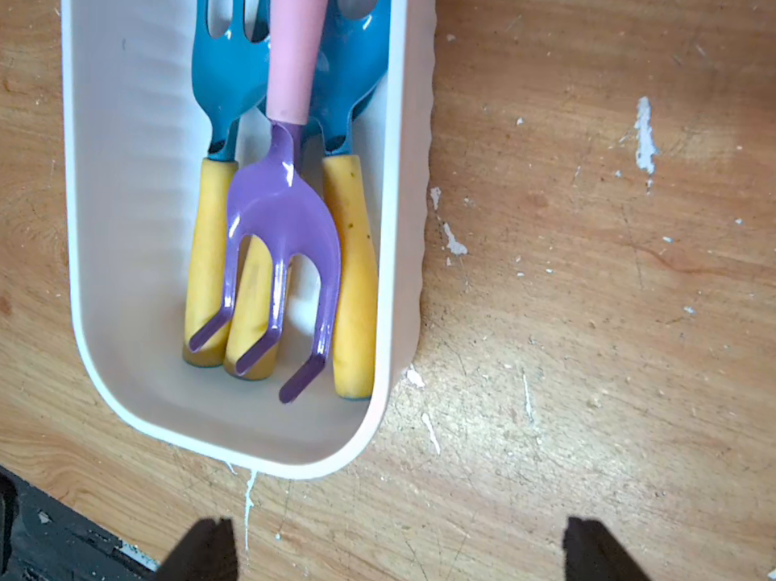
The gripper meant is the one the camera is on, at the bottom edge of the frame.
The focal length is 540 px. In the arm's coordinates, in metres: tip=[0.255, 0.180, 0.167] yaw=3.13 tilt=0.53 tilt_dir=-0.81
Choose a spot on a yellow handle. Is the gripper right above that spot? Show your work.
Yellow handle: at (342, 168)
Where the gripper would land: (546, 338)
Gap right in the image ≈ -0.084 m
Gap up in the image ≈ 0.069 m
Image right, in the arm's axes = (cos(yaw), sin(yaw)) = (cos(3.13), sin(3.13)) = (-1.000, 0.012)
Image up, in the arm's axes = (-sin(yaw), cos(yaw)) = (-0.012, -1.000)
Move = gap right × image right + gap up × image up = -0.084 × (-1.000, 0.012) + 0.069 × (-0.012, -1.000) = (0.083, -0.070) m
Target = tip + move = (0.255, 0.180) + (0.083, -0.070) = (0.338, 0.110) m
Length of the move = √(0.083² + (-0.070)²) = 0.109 m
Lined up (within 0.02 m)? 0.109 ≥ 0.02, so no
